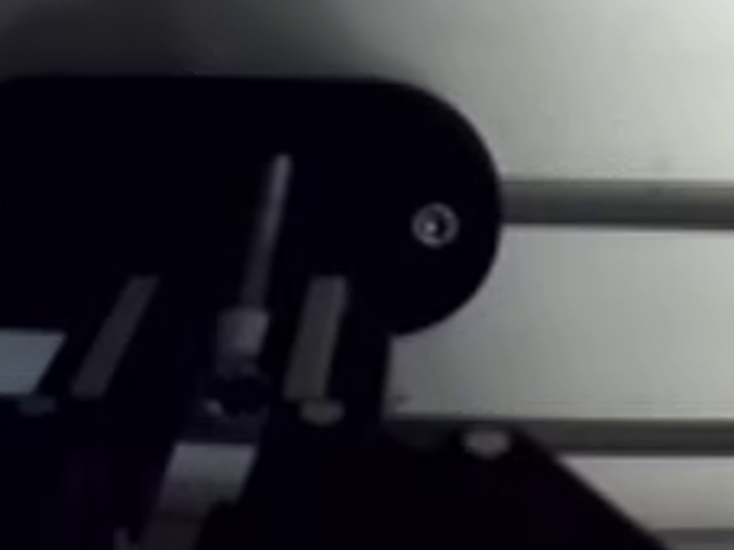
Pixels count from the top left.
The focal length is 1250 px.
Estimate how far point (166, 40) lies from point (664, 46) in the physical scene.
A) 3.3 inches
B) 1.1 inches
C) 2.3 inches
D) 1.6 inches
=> A
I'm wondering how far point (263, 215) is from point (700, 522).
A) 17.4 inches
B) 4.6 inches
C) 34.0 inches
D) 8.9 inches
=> B
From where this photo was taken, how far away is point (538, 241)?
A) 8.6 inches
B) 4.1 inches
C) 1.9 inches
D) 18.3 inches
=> A
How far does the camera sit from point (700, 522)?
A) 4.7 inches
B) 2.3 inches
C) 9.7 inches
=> C
